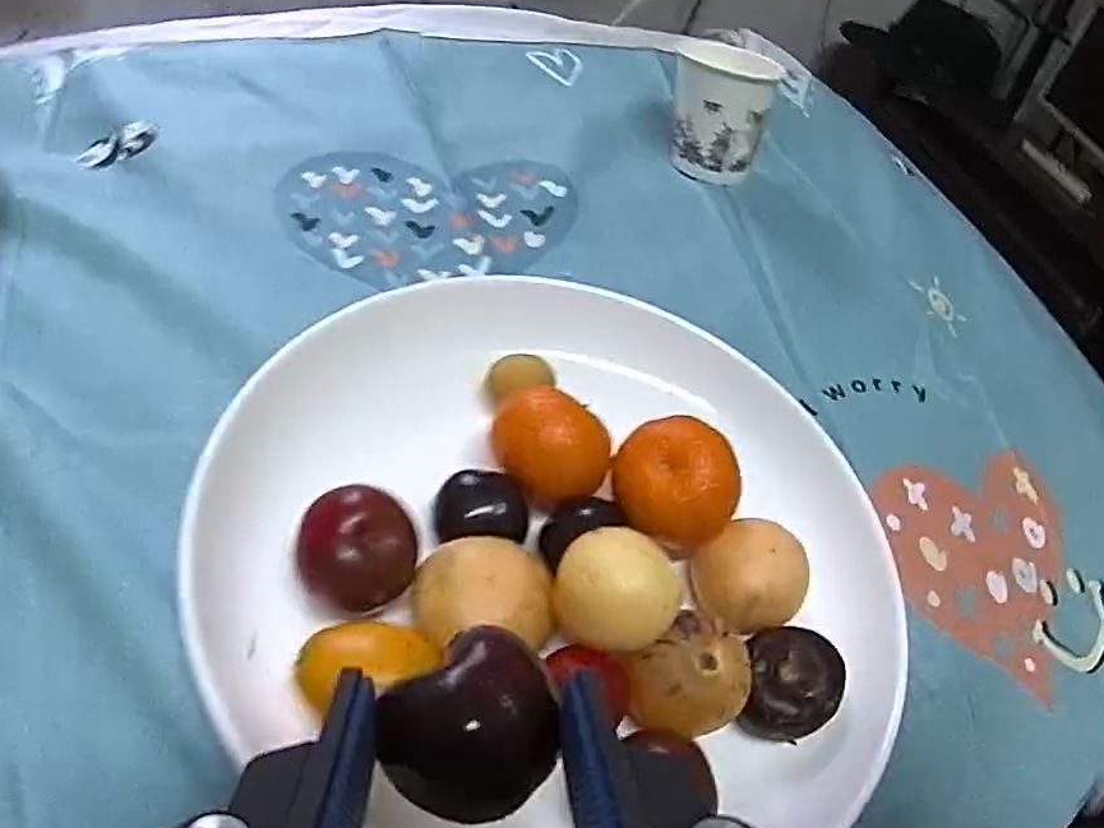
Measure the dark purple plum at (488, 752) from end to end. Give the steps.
Physical size ≈ 2.7 cm
Edge pixels: (429, 673), (526, 802)
Apparent size = √((526 − 429)² + (802 − 673)²) = 161 px
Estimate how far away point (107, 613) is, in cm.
23.6
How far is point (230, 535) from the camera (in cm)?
24.2
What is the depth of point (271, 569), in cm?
25.0
